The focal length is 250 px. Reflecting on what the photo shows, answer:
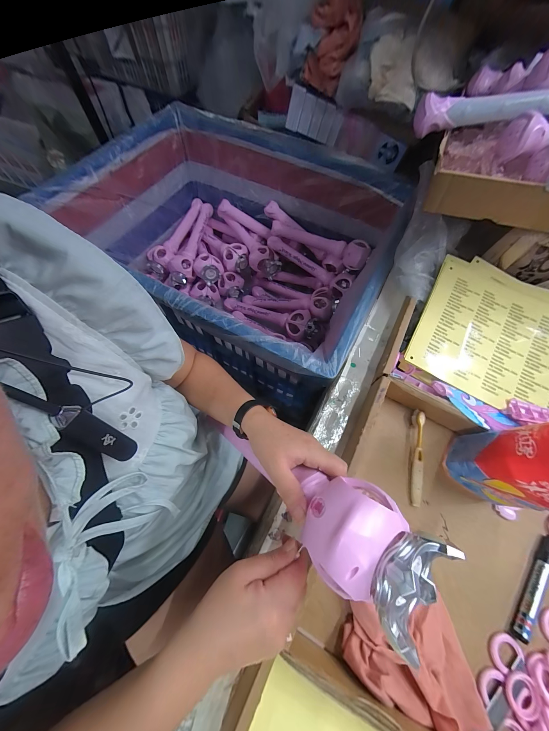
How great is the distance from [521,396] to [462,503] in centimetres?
19.3

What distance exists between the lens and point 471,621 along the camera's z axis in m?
0.302

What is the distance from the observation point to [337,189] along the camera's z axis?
0.709 meters

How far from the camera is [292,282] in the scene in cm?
93.8

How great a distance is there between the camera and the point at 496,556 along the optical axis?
32.9 cm

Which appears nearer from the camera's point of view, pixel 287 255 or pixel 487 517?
pixel 487 517

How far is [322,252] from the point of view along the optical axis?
0.838 metres

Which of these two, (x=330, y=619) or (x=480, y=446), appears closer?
(x=330, y=619)

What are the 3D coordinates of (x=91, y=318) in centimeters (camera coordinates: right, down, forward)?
(-12.8, -3.3, 17.2)

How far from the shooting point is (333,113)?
0.619 meters

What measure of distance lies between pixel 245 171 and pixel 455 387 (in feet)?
2.750

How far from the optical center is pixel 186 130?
736 mm

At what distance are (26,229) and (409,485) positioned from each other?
477 mm

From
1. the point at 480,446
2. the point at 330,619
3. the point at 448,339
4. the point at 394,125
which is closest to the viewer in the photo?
the point at 330,619

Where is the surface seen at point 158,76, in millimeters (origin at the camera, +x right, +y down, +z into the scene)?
(-572, -1425, 1208)

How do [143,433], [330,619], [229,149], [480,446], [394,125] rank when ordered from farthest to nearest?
[229,149] > [394,125] > [480,446] > [330,619] > [143,433]

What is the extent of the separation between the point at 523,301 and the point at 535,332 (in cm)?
5.6

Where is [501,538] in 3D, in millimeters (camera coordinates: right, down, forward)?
(314, 240, 340)

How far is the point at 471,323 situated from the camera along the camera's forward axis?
0.414 m

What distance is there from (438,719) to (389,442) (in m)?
0.278

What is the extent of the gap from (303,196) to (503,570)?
927mm

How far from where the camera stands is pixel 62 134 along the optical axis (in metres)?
0.986

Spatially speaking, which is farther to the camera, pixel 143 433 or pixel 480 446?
pixel 480 446
